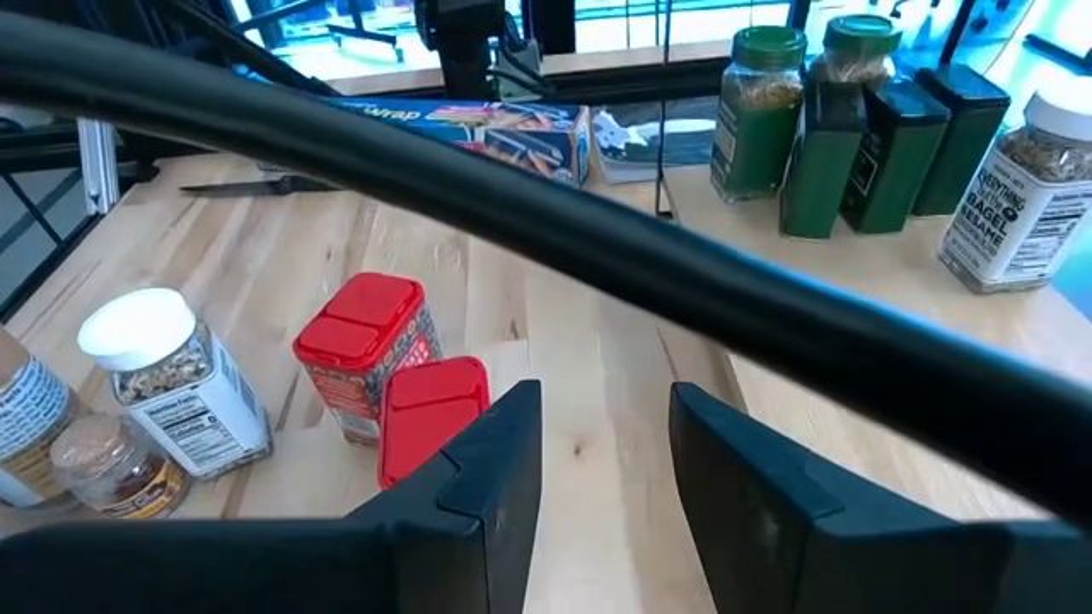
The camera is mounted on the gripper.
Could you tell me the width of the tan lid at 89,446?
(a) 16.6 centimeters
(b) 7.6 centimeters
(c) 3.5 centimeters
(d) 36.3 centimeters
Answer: c
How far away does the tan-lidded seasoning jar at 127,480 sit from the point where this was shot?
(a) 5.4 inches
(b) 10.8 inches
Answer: b
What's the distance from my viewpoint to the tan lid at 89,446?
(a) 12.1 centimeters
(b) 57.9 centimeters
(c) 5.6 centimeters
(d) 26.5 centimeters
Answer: d
